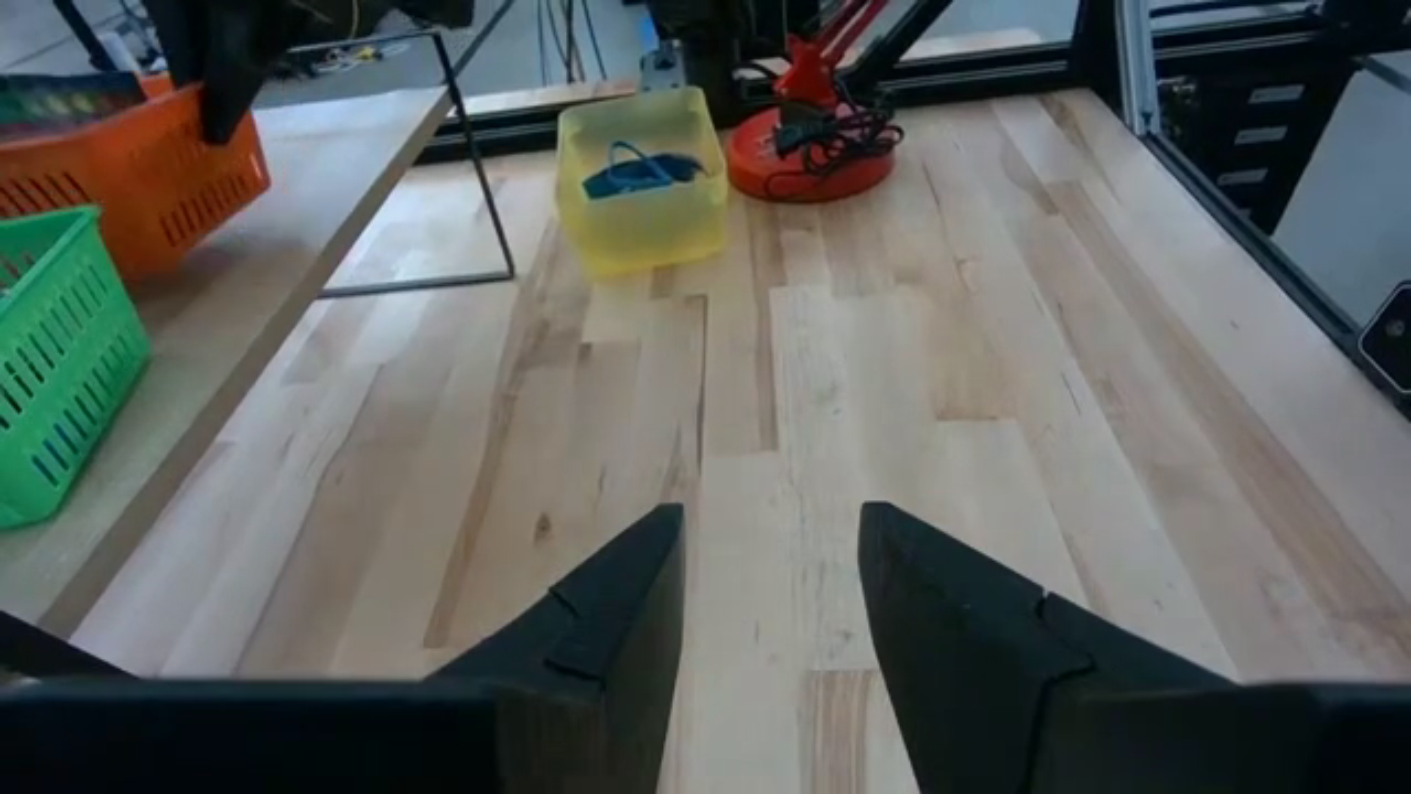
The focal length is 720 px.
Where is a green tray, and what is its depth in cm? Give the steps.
Pixel: (76, 349)
Opposite edges: (74, 208), (74, 477)
Size in the image = 477 − 208 = 269 px
True size ≈ 9.7 cm
Depth = focal length × true size ÷ size in the image = 720 × 9.7 ÷ 269 = 26.0 cm
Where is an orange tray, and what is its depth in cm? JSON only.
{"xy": [135, 164], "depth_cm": 27.6}
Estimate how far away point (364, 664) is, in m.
0.336
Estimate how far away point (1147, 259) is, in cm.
48.4
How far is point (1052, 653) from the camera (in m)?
0.063
